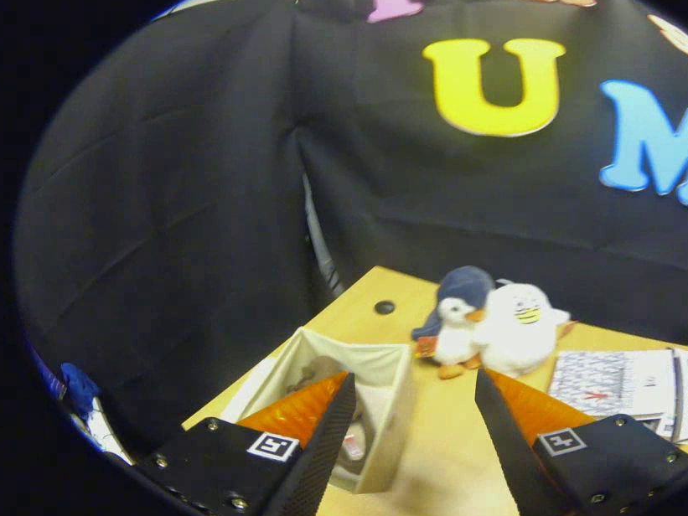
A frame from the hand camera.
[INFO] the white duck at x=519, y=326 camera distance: 36.5 cm
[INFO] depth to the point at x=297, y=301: 108.1 cm
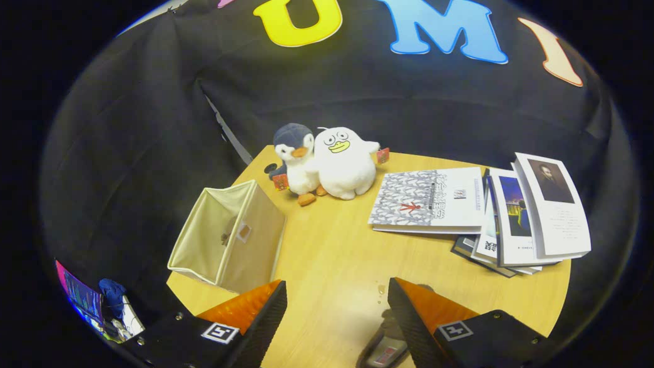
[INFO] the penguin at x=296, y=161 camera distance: 49.9 cm
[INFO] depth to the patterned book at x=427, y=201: 39.5 cm
